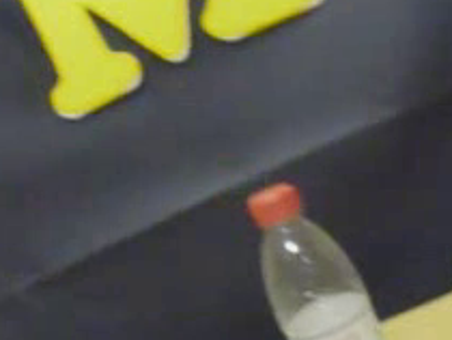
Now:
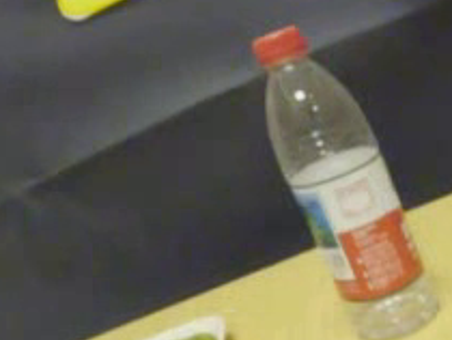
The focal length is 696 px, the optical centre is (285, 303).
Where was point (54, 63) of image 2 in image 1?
[50, 161]
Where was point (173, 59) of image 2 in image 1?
[167, 159]
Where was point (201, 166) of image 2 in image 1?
[197, 270]
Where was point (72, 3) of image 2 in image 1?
[65, 100]
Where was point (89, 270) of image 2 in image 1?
out of view
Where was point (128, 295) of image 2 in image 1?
out of view
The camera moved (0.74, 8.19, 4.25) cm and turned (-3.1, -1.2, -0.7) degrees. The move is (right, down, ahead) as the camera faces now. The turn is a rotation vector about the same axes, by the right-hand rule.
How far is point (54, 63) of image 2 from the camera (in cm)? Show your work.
In image 1: (50, 161)
Lens distortion: too large to triangulate
Depth ≈ 73.1 cm
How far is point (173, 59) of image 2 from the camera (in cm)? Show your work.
In image 1: (167, 159)
Lens distortion: too large to triangulate
Depth ≈ 73.6 cm
